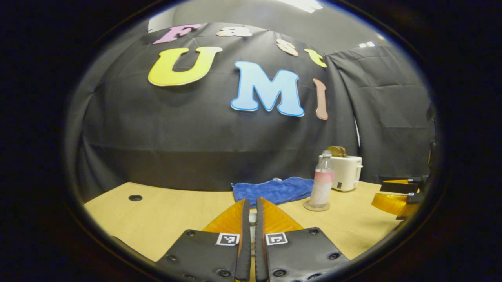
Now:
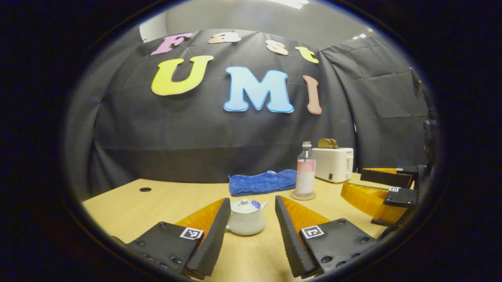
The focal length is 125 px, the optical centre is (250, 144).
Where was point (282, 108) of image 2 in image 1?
[293, 111]
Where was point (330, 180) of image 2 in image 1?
[339, 188]
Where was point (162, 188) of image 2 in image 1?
[156, 196]
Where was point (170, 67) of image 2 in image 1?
[172, 56]
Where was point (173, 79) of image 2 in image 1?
[174, 68]
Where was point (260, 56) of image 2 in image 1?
[271, 55]
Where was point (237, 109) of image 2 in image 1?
[246, 108]
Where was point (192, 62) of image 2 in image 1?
[198, 53]
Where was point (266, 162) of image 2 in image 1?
[272, 169]
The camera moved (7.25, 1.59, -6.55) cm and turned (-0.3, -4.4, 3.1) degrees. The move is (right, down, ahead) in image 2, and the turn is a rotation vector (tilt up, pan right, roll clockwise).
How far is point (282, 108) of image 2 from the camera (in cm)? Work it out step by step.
Match in image 1: (293, 111)
Lens distortion: too large to triangulate
Estimated depth ≈ 62.7 cm
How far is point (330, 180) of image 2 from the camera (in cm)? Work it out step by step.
Match in image 1: (339, 188)
Lens distortion: too large to triangulate
Estimated depth ≈ 44.9 cm
